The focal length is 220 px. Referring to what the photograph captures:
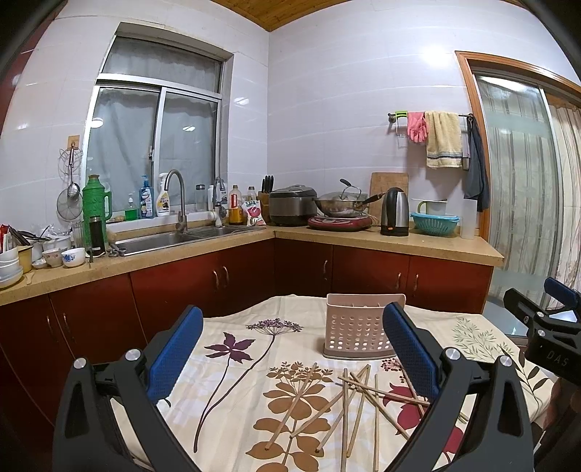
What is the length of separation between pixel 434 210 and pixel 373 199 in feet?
1.234

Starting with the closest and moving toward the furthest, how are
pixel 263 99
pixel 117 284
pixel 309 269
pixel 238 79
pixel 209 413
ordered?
1. pixel 209 413
2. pixel 117 284
3. pixel 309 269
4. pixel 238 79
5. pixel 263 99

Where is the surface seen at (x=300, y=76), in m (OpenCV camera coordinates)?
(0.073, -1.461, 1.525)

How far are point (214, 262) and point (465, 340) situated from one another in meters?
0.978

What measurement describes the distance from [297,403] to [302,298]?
1.680 feet

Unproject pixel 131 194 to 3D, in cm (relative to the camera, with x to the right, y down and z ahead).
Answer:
(-94.7, -29.4, 104.3)

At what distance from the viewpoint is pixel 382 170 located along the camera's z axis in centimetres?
133.1

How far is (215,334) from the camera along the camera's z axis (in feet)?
1.851

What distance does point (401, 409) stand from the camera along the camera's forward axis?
0.291 metres

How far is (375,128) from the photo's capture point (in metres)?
1.290

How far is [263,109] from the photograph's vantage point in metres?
1.755

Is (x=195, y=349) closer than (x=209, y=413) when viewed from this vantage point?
No

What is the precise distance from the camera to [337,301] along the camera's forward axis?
0.496 metres

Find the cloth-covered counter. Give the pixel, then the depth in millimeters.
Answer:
[232, 391], 364 millimeters

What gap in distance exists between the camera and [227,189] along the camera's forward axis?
5.012 ft

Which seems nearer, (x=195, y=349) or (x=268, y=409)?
(x=268, y=409)

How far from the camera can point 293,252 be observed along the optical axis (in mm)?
1173

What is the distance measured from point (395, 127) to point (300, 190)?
0.776m
